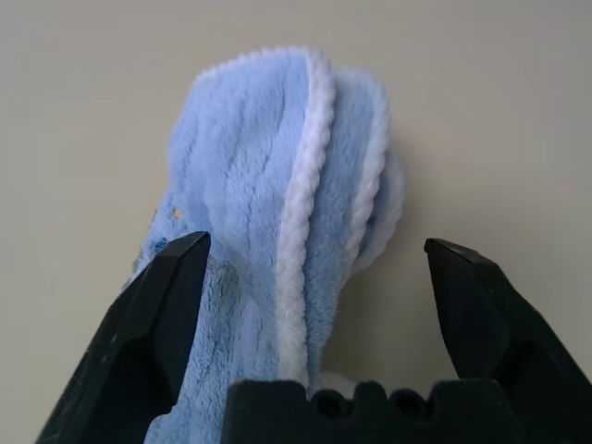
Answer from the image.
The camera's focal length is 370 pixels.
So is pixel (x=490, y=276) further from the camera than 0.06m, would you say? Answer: yes
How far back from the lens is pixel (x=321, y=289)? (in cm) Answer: I'd estimate 11.8cm.
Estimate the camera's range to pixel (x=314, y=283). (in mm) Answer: Looks like 117mm.
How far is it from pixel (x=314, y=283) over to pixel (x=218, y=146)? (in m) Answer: It comes to 0.059m.
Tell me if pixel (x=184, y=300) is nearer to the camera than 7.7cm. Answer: no
